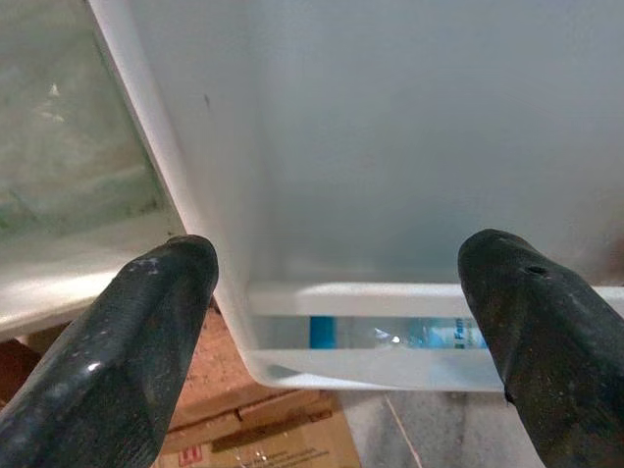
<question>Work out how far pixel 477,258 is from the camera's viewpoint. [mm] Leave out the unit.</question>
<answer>94</answer>
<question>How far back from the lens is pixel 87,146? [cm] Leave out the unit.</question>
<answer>35.7</answer>
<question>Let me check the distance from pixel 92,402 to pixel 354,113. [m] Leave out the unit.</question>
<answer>0.199</answer>
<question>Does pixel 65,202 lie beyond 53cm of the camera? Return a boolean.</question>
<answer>false</answer>
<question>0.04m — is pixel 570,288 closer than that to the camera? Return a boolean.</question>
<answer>false</answer>
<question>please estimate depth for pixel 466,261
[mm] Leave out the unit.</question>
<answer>99</answer>
